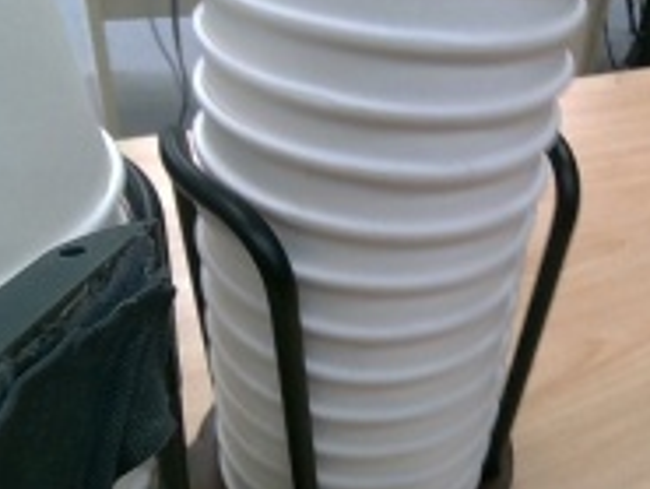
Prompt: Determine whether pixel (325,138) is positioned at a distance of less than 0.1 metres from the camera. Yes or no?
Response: no

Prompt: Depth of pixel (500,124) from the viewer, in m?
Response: 0.154

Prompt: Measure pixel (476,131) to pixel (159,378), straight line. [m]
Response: 0.086

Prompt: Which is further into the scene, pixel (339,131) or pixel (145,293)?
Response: pixel (339,131)

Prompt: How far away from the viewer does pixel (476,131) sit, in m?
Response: 0.152

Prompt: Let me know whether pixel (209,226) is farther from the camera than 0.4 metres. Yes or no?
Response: no

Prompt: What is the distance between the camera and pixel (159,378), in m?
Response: 0.093

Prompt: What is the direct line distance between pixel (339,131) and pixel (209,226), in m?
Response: 0.053

